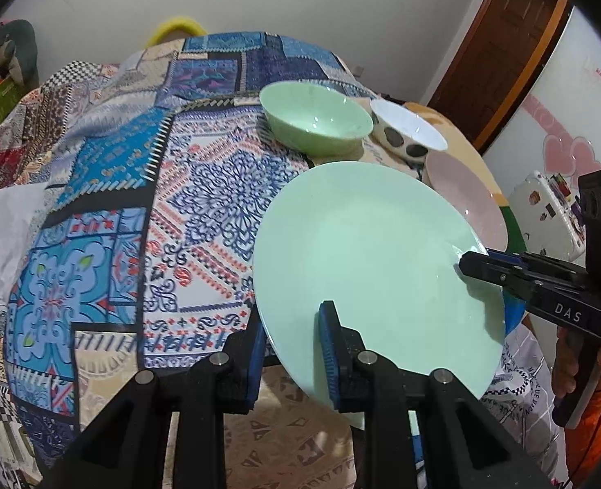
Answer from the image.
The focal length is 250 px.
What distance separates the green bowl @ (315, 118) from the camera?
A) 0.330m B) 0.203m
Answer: A
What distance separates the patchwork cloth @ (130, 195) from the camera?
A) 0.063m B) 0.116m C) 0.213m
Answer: C
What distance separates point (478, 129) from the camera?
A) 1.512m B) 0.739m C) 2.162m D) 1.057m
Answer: A
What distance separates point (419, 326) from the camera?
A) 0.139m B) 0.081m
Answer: A
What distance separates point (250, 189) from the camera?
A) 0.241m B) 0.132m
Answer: A
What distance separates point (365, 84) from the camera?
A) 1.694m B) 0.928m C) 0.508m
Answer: A
